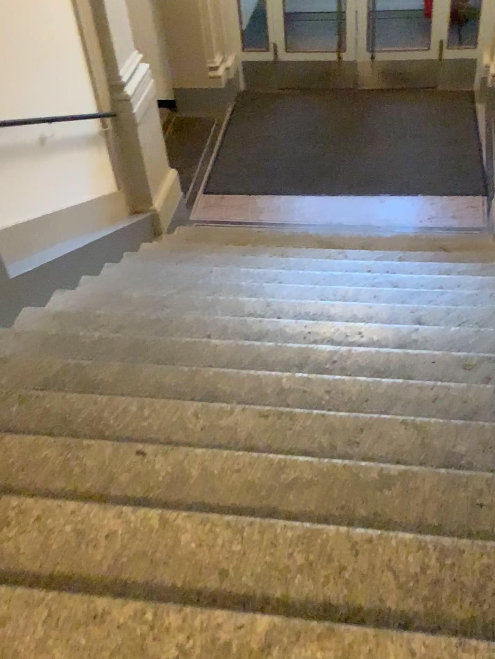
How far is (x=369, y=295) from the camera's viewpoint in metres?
4.12

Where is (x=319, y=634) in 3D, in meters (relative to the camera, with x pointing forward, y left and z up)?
(1.51, -0.15, -0.62)

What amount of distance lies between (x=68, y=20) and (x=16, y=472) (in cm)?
334

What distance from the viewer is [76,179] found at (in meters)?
4.77

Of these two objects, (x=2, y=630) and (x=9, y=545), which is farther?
(x=9, y=545)

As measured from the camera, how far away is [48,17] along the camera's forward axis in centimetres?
432

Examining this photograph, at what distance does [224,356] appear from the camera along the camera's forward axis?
319 centimetres

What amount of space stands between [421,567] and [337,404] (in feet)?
3.35

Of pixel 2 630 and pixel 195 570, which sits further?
pixel 195 570

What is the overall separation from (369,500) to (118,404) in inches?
41.1

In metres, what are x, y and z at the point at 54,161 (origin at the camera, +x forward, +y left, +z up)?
(4.45, 1.13, 0.99)

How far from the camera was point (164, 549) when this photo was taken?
1.85 metres

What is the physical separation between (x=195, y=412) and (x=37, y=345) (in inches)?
41.7

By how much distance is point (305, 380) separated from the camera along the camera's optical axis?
294 cm

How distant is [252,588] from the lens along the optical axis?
1754mm

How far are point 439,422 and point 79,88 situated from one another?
3400 millimetres

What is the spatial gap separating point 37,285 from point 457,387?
7.72 ft

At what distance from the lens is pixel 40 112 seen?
429 cm

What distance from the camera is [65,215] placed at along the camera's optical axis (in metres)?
4.60

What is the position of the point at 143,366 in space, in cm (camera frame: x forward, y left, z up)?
(307, 43, -15)
